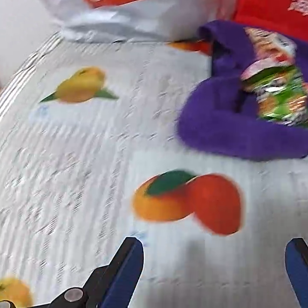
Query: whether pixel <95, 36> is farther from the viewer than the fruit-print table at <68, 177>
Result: yes
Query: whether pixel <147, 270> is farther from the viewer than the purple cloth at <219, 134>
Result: no
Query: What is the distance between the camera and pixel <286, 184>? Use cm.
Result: approx. 19.9 centimetres
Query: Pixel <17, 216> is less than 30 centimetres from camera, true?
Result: yes
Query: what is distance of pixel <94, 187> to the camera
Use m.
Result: approx. 0.201 metres
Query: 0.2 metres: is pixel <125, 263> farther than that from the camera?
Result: no
